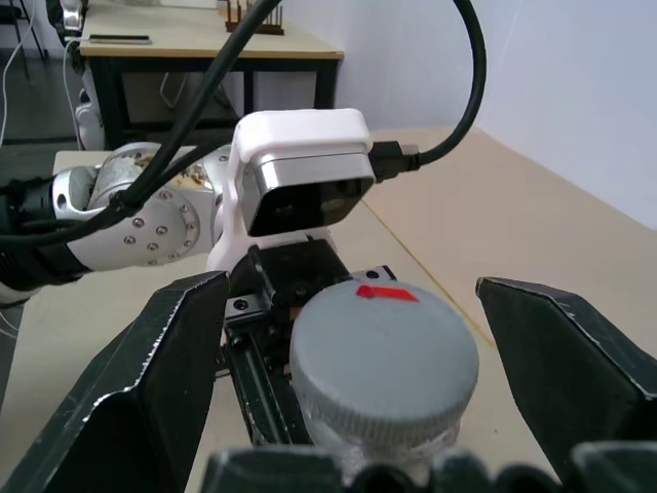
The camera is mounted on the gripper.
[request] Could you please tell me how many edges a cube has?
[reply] A cube has twelve edges.
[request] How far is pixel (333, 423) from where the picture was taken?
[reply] about 0.088 m
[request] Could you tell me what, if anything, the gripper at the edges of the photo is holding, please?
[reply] Nothing; its fingers are open.
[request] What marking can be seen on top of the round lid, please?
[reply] A small red mark.
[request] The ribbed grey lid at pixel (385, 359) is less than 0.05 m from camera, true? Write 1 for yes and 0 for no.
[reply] 0
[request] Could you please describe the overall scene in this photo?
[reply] A robot arm with a white-mounted camera and thick black cables reaches over a pale tabletop, close to a container with a grey lid. Dark gripper fingers frame the view at the left and right edges. Behind them are another table with dark legs and a plain, light-coloured wall.
